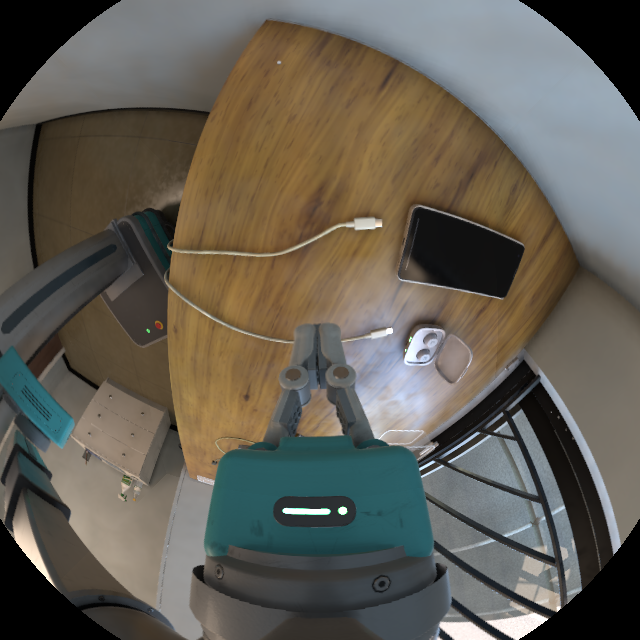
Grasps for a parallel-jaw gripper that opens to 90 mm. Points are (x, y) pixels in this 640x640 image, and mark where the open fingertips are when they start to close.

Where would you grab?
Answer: [[399, 361], [460, 331]]

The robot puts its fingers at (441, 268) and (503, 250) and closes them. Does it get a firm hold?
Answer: No

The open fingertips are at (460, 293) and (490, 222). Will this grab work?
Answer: Yes

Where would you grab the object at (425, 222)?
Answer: [[454, 292], [479, 217]]

